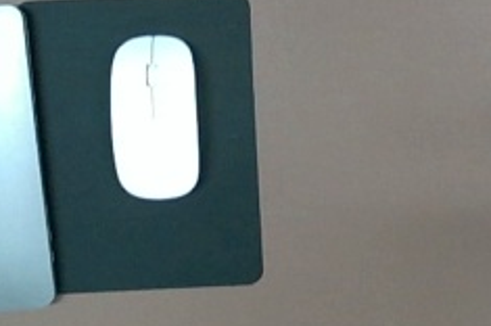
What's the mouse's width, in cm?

5.9 cm

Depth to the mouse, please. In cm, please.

56.3 cm

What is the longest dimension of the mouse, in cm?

11.4 cm

